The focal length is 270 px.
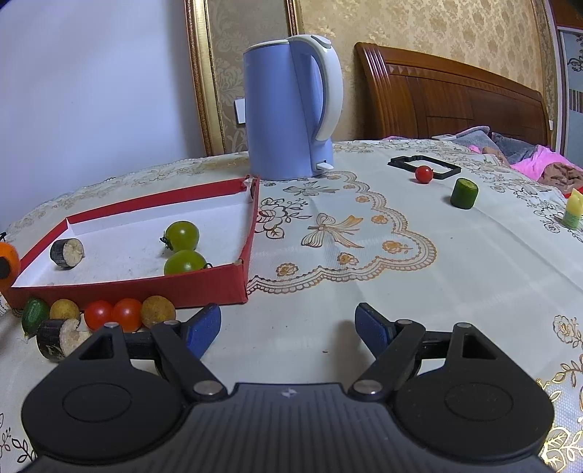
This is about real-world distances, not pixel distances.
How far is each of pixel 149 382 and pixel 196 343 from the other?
0.047m

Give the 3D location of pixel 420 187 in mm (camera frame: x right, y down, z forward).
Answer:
(188, -79, 353)

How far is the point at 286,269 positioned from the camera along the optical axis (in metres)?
0.225

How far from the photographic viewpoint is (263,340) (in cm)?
16.2

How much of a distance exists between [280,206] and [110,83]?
0.953m

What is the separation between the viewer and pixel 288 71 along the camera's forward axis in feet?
1.148

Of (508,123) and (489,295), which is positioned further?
(508,123)

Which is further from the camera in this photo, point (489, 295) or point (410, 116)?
point (410, 116)

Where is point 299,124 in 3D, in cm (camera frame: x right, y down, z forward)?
(1.6, -17.9, 38.7)

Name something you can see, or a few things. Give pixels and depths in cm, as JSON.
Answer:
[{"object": "tablecloth", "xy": [364, 291], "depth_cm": 19.1}, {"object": "dark cut stub", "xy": [66, 253], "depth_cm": 24.3}, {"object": "blue kettle", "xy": [292, 109], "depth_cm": 37.6}]

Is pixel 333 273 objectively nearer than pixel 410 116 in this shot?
Yes

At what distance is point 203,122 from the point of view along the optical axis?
0.832 metres

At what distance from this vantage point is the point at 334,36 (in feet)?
2.777

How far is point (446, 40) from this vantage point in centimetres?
93.4

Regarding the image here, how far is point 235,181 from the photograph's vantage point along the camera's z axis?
338 millimetres

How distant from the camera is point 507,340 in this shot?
12.6cm

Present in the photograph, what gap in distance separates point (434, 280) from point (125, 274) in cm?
28.2

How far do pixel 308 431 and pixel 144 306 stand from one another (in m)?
0.162
